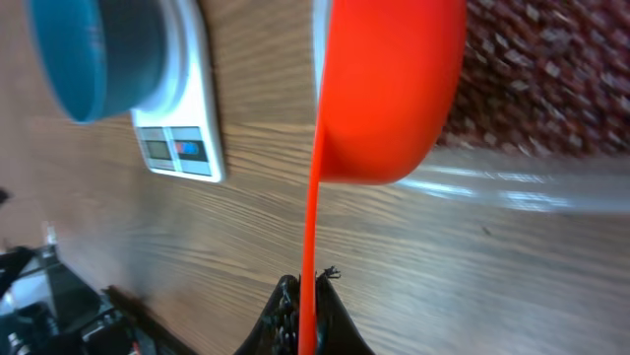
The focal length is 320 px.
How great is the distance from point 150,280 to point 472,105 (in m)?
0.57

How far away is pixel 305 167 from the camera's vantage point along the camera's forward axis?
0.917 ft

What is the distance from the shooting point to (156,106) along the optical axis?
33.6 cm

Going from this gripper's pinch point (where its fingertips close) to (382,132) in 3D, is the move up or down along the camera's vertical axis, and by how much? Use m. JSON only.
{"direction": "up", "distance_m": 0.048}

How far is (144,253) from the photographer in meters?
0.54

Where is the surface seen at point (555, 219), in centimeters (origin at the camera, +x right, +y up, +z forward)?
(13.6, -2.4, 17.7)

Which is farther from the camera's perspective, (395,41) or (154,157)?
(154,157)

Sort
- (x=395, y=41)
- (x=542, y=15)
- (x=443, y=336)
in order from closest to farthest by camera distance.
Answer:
(x=395, y=41) → (x=542, y=15) → (x=443, y=336)

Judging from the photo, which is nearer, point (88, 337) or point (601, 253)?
point (601, 253)

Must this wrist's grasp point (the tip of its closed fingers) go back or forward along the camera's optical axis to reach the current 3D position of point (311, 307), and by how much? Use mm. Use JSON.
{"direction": "back", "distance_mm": 25}

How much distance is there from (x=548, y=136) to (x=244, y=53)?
0.809 feet

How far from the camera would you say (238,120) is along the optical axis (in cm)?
32.0

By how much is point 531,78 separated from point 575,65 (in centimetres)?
1.6

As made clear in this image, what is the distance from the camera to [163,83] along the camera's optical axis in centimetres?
31.1

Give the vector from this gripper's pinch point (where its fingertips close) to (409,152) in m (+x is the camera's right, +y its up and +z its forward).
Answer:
(0.033, 0.043, 0.012)

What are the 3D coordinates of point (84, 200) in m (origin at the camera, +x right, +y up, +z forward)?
(-0.488, -0.052, 0.677)

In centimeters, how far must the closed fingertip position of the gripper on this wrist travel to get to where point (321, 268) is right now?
20.6

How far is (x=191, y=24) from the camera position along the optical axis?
0.973 feet

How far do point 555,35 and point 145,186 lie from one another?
0.51 m

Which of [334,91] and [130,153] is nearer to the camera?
[334,91]

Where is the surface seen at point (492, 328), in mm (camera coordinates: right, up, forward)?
(120, -101, 210)

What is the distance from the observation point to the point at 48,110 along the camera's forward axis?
2.277 ft

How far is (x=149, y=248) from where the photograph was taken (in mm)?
523

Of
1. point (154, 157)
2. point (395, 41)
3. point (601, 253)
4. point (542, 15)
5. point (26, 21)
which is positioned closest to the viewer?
point (395, 41)

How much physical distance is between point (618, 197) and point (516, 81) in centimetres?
7.9

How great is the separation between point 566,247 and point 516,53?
11.0 centimetres

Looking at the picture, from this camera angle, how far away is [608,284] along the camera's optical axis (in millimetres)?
168
